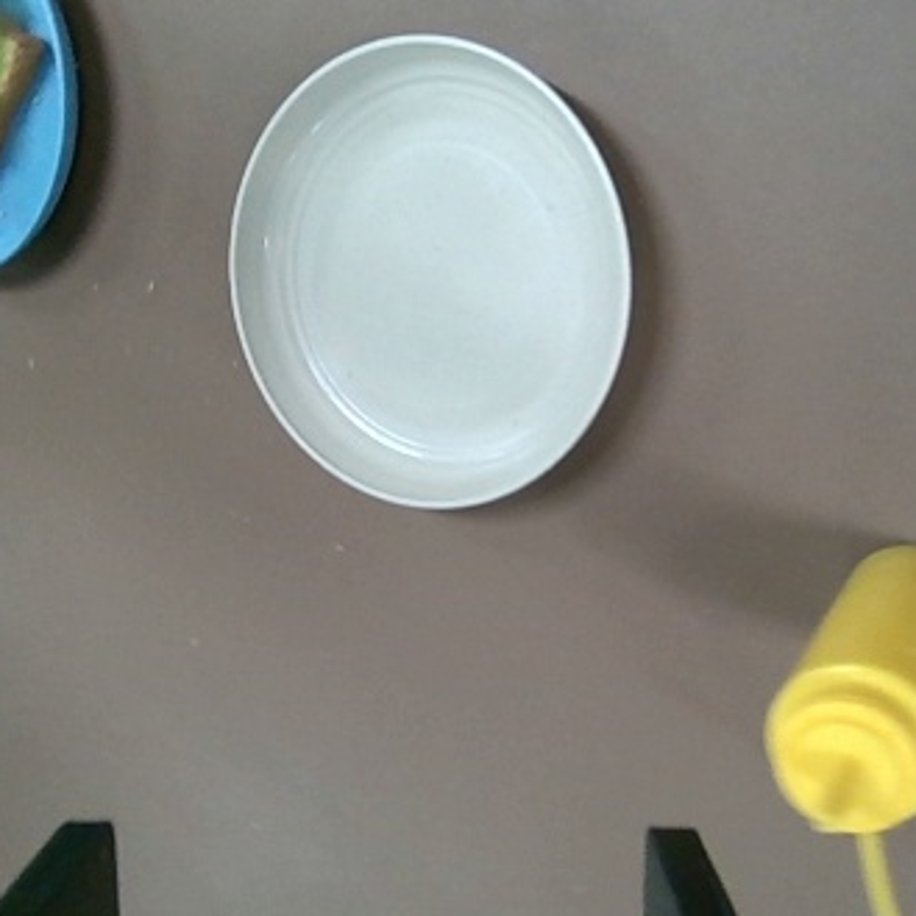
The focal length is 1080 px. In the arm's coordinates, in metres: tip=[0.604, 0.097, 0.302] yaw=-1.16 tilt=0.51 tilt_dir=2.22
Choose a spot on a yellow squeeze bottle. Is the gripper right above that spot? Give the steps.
Yellow squeeze bottle: pixel (864, 719)
Spot straight below the gripper: (794, 469)
Error right in the image ~ 0.050 m
Error up in the image ~ -0.033 m
Image right, in the arm's axes = (cos(yaw), sin(yaw)) = (cos(-1.16), sin(-1.16)) = (0.399, -0.917)
Image up, in the arm's axes = (-sin(yaw), cos(yaw)) = (0.917, 0.399)
Move = error right * image right + error up * image up = 0.050 * (0.399, -0.917) + (-0.033) * (0.917, 0.399) = (-0.010, -0.059) m
New position = tip + move = (0.604, 0.097) + (-0.010, -0.059) = (0.594, 0.038) m
Length of the move = sqrt((-0.010)**2 + (-0.059)**2) = 0.060 m
Lined up (within 0.02 m)? 0.060 >= 0.02, so no
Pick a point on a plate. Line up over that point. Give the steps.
Plate: pixel (432, 274)
Spot straight below the gripper: (794, 469)
Error right in the image ~ -0.159 m
Error up in the image ~ 0.074 m
Image right, in the arm's axes = (cos(yaw), sin(yaw)) = (cos(-1.16), sin(-1.16)) = (0.399, -0.917)
Image up, in the arm's axes = (-sin(yaw), cos(yaw)) = (0.917, 0.399)
Move = error right * image right + error up * image up = -0.159 * (0.399, -0.917) + 0.074 * (0.917, 0.399) = (0.004, 0.175) m
New position = tip + move = (0.604, 0.097) + (0.004, 0.175) = (0.608, 0.272) m
Length of the move = sqrt(0.004**2 + 0.175**2) = 0.175 m
Lined up to begin with (within 0.02 m)? 0.175 >= 0.02, so no
